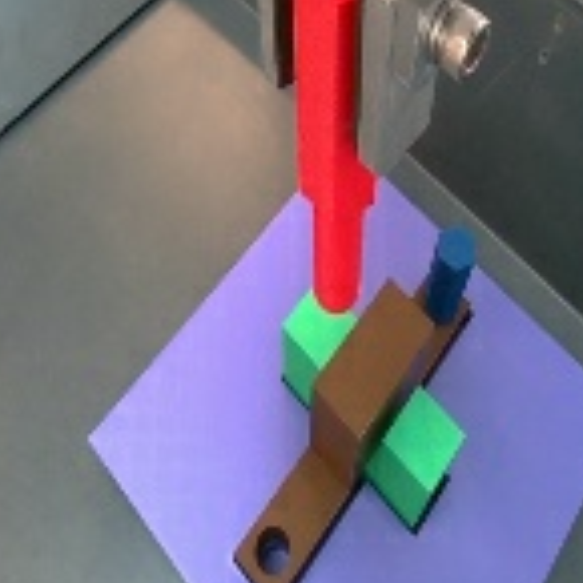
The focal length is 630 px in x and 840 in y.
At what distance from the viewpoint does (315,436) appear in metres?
0.345

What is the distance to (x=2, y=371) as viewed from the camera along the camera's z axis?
0.450 metres

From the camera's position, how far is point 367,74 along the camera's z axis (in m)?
0.122

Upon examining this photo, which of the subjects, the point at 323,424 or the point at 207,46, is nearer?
the point at 323,424

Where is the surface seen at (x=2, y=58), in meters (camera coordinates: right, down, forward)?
(-0.239, -0.145, 0.513)

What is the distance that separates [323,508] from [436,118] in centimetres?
24.5

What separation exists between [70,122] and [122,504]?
249 millimetres

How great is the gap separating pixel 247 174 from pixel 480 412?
23.3cm

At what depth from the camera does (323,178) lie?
15.6 cm

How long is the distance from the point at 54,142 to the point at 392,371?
0.348 meters

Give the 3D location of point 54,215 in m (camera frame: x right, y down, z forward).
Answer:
(-0.186, -0.045, 0.495)

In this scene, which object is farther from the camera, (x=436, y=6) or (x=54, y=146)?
(x=54, y=146)

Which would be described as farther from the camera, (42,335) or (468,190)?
(468,190)

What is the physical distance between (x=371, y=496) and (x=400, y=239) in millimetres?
134

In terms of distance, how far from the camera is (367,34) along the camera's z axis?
11.6cm

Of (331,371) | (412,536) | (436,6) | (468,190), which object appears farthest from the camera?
(468,190)

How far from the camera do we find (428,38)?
0.110 meters

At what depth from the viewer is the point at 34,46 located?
52.5cm

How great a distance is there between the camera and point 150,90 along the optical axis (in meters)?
0.538

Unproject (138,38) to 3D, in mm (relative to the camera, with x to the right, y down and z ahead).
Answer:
(-138, -172, 559)

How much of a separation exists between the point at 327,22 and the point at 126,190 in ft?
1.326

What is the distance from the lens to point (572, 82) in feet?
1.221

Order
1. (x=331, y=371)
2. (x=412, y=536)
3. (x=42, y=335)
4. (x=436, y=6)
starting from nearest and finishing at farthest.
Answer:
(x=436, y=6)
(x=331, y=371)
(x=412, y=536)
(x=42, y=335)
